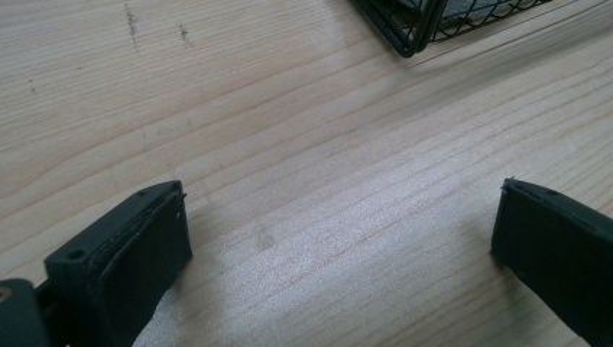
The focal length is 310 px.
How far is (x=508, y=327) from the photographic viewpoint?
88 millimetres

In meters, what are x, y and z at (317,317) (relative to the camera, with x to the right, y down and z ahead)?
(0.003, 0.041, 0.090)

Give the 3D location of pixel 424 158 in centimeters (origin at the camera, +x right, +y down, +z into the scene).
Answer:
(4.2, -0.6, 11.2)

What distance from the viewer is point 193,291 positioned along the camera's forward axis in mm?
94

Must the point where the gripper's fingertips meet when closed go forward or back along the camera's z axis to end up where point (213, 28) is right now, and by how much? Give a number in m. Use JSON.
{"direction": "forward", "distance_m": 0.029}

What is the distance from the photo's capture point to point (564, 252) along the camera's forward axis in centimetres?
6.7

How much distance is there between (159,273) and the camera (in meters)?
0.073

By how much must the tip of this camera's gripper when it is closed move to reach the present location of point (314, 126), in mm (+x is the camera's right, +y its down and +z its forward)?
(-7, -25, 5)

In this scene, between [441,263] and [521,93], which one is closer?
[441,263]

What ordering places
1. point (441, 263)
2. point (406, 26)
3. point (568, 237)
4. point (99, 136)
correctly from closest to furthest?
point (568, 237) → point (441, 263) → point (99, 136) → point (406, 26)

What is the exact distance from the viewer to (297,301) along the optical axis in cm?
9.2

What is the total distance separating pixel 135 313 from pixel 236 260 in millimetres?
36

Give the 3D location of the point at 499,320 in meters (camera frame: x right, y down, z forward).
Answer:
(0.055, 0.042, 0.089)

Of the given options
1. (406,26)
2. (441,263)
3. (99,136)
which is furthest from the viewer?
(406,26)

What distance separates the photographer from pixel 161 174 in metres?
0.111

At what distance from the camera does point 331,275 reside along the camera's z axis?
95 millimetres

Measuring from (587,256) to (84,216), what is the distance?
0.449 feet

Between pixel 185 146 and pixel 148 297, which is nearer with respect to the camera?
pixel 148 297

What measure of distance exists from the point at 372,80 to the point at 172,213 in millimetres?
92

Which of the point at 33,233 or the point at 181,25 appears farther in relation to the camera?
the point at 181,25

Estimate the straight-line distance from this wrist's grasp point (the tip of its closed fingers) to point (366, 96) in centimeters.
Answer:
4.2

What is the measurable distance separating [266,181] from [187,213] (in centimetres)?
2.8

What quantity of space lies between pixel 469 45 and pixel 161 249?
0.143 metres

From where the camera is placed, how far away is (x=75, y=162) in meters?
0.113

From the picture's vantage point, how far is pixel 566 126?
11.7 cm

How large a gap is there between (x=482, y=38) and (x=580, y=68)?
0.133 ft

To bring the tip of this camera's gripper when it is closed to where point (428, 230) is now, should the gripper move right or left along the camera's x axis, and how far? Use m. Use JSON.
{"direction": "right", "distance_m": 0.030}
